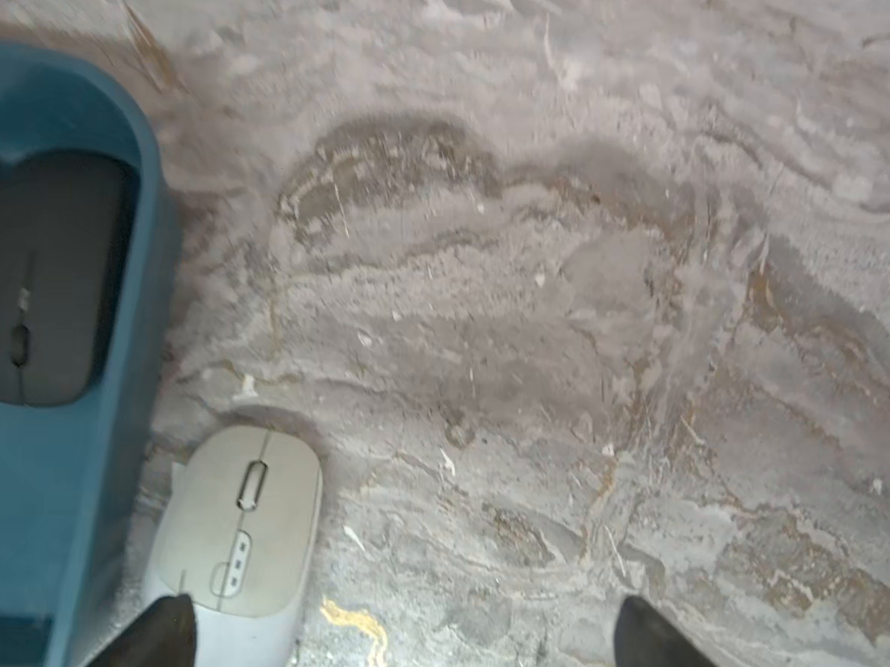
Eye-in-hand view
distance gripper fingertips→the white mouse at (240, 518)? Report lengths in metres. approx. 0.124 m
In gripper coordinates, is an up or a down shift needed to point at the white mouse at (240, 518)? down
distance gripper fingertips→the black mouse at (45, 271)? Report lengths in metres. approx. 0.213 m
